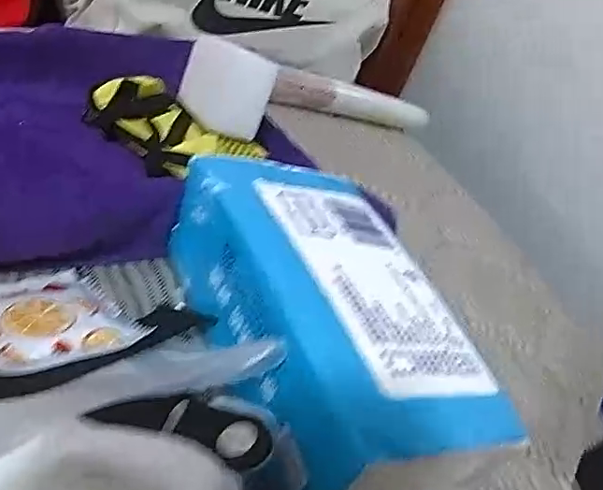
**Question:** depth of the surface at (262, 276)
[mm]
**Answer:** 198 mm.

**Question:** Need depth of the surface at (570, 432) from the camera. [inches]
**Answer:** 13.1 in.

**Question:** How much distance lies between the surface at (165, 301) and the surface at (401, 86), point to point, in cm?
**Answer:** 65.3 cm.

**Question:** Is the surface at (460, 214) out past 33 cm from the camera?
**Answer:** Yep.

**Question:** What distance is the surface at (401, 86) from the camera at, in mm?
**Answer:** 810 mm.

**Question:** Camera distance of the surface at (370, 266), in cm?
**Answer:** 22.5 cm.

